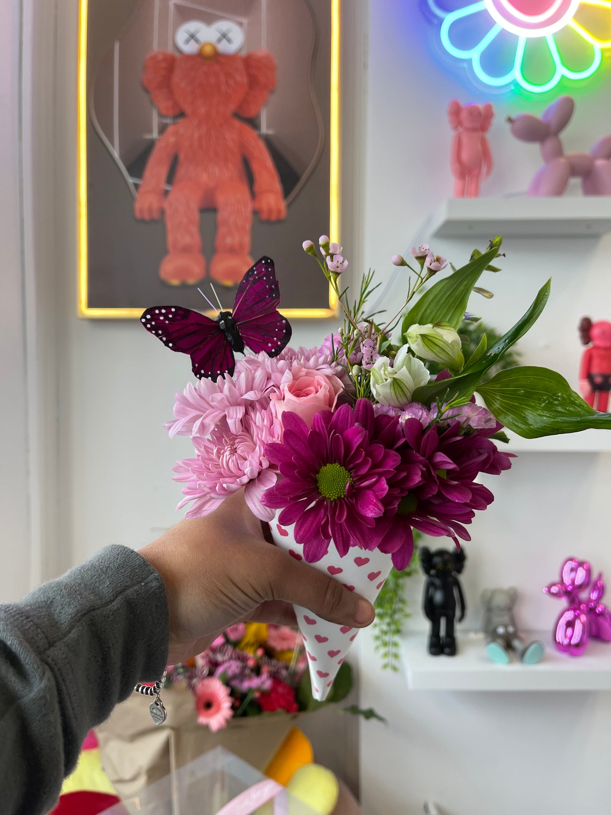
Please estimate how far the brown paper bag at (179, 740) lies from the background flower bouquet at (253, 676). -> About 12.5 centimetres apart.
